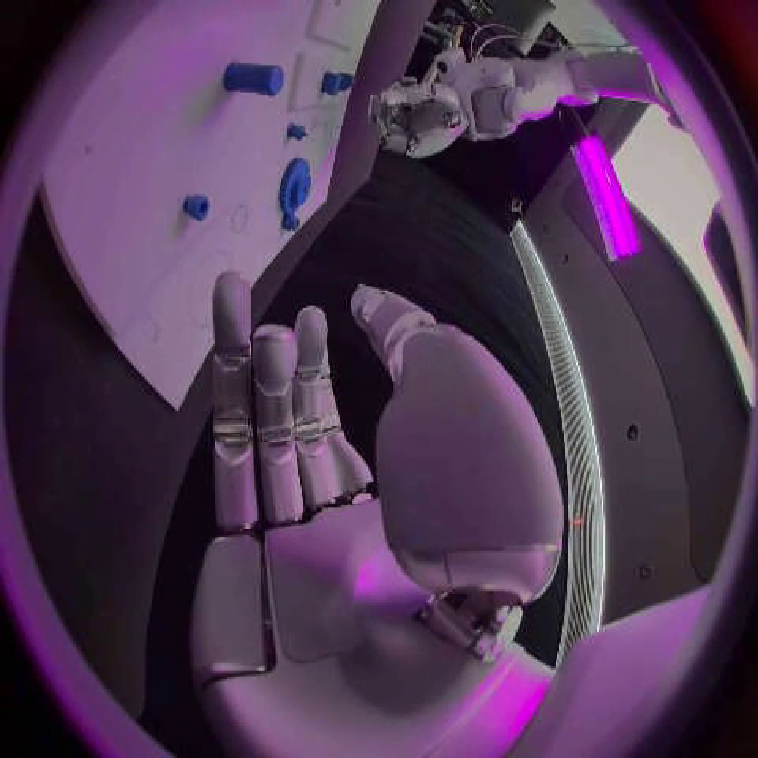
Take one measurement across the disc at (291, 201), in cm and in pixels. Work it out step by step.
True size ≈ 8.1 cm
Edges: (287, 230), (299, 158)
Size in pixels = √((299 - 287)² + (230 - 158)²) = 73 px
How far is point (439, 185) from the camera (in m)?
1.872
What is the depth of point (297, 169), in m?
0.202
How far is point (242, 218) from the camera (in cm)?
16.9
